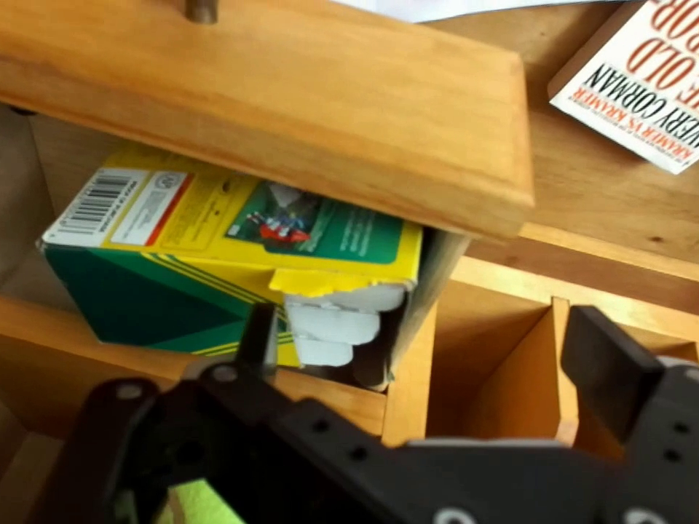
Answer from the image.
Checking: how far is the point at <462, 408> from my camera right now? 14.6 in
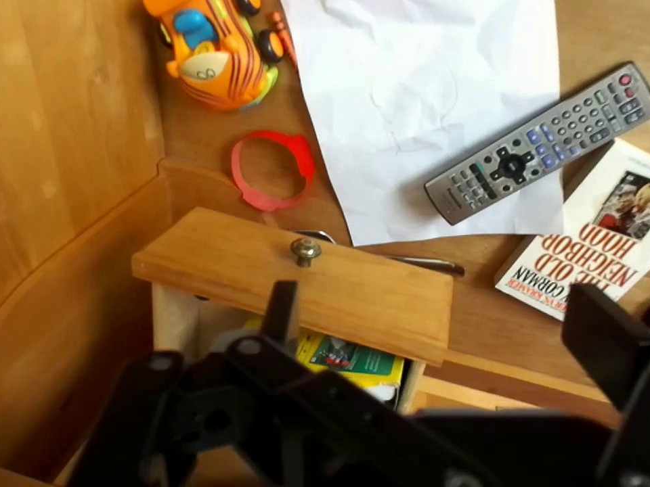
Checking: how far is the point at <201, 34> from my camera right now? 16.5 in
